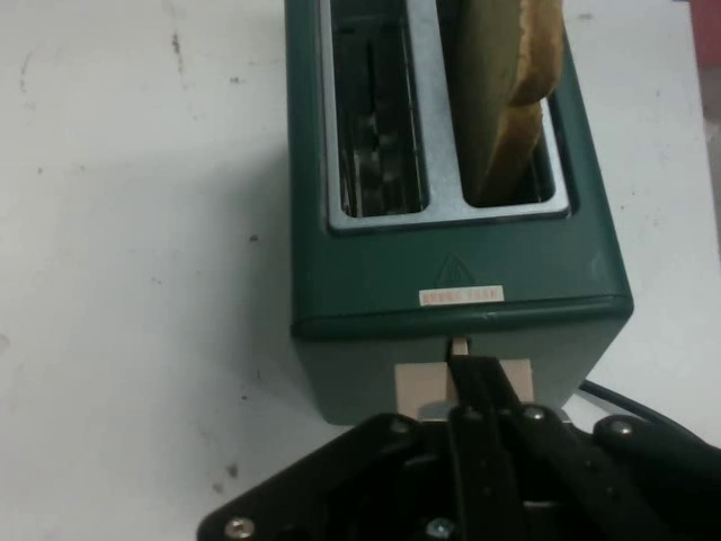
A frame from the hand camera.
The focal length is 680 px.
- pixel of the toaster: 452,272
- estimated 3D distance, the lever at 460,347 to the point at 327,326: 0.050 m
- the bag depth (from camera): Not in view
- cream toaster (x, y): Not found
- the point at 132,78 camera depth: 0.516 m
- depth reading for the bread: 0.253 m
